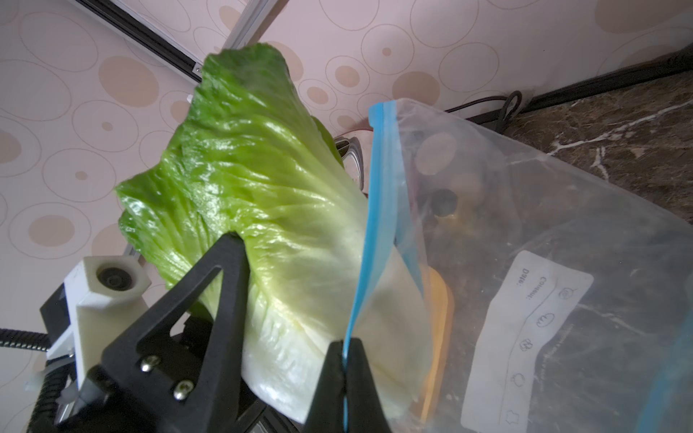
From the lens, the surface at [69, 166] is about 49 cm away.
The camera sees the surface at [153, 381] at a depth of 11 cm.
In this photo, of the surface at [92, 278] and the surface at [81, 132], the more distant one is the surface at [81, 132].
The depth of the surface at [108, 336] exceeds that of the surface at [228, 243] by 3 cm.
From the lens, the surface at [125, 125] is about 55 cm away.
